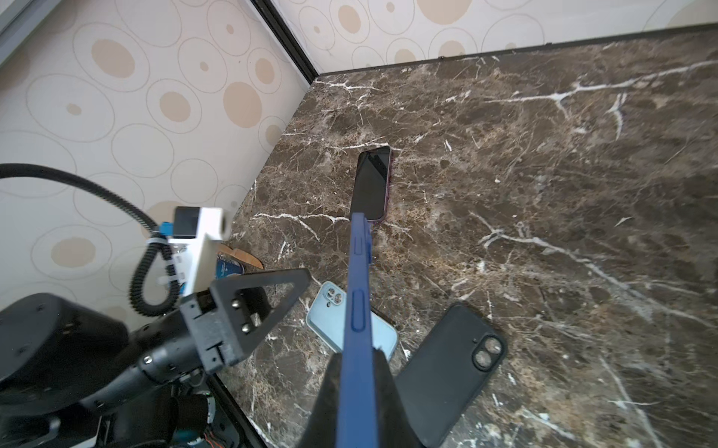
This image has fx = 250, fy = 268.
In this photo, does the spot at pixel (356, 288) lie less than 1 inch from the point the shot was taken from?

No

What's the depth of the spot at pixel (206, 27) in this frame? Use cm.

56.8 centimeters, roughly.

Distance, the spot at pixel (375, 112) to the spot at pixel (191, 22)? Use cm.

~44.1 centimeters

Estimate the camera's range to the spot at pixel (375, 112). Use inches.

Roughly 21.6 inches from the viewpoint.

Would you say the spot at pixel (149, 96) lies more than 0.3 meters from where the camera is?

Yes

